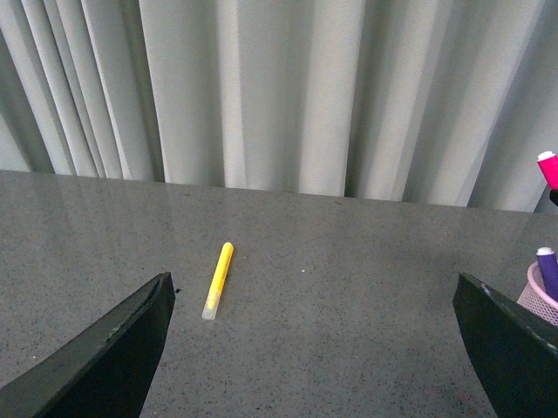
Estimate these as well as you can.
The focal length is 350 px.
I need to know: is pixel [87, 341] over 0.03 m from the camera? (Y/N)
Y.
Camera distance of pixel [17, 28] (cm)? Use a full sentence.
The estimated depth of pixel [17, 28] from the camera is 54.7 cm.
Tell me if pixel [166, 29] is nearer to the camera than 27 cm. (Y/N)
N.
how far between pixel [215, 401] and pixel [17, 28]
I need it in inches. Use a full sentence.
Pixel [215, 401] and pixel [17, 28] are 24.8 in apart.
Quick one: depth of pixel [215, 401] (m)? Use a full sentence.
From the viewpoint of this photo, pixel [215, 401] is 0.319 m away.
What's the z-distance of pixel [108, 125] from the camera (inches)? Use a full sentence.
Seen from the camera, pixel [108, 125] lies at a depth of 25.0 in.
